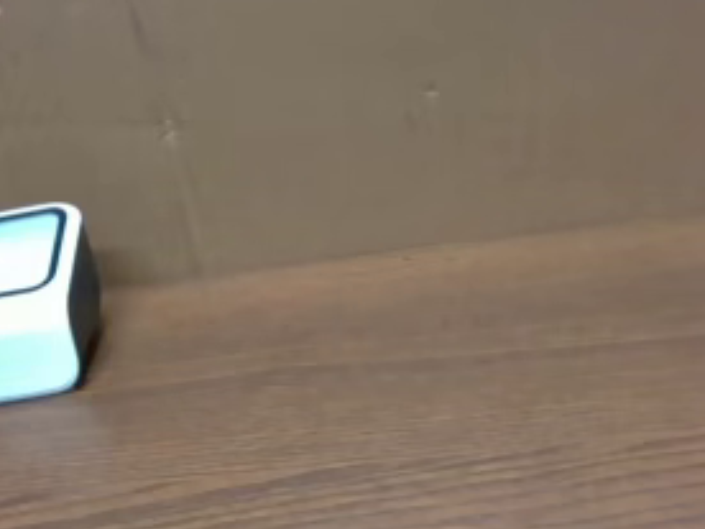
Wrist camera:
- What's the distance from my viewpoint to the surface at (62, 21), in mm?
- approximately 577 mm
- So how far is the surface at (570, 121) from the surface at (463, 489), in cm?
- approximately 30.5 cm
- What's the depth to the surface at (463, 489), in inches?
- approximately 14.9 in
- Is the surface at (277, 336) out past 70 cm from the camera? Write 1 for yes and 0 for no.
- 0
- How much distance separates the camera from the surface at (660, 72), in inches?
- approximately 22.4 in
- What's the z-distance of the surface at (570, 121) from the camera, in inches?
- approximately 23.0 in
